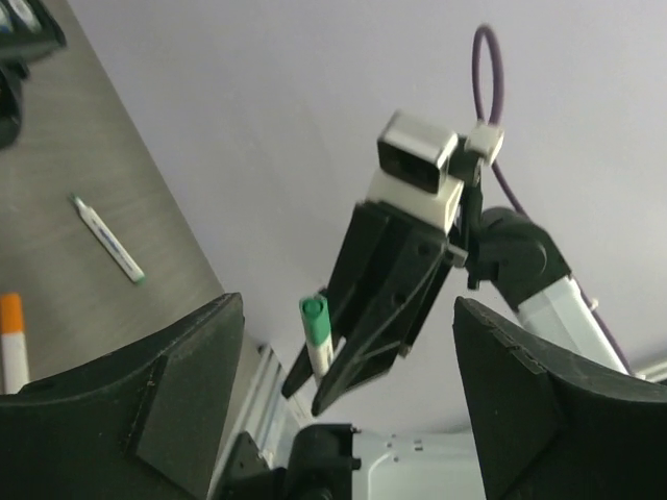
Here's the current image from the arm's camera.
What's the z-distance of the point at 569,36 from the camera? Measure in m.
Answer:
Approximately 0.603 m.
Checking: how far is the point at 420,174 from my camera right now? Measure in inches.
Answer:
It's 10.4 in away.
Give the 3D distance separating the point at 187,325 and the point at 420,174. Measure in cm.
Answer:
Straight line: 18.5 cm.
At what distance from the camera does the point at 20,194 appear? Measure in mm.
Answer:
394 mm from the camera.
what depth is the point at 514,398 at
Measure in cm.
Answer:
Its depth is about 9.1 cm.
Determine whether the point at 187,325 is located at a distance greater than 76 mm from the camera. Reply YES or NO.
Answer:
YES
